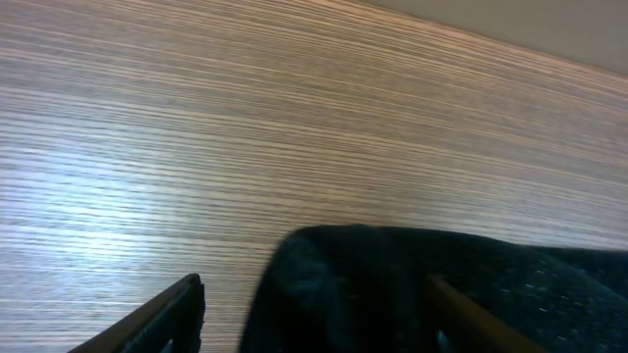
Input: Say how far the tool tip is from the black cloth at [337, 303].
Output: 8.8cm
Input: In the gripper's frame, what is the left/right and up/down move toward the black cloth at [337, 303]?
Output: 1.3cm to the right / 6.7cm down
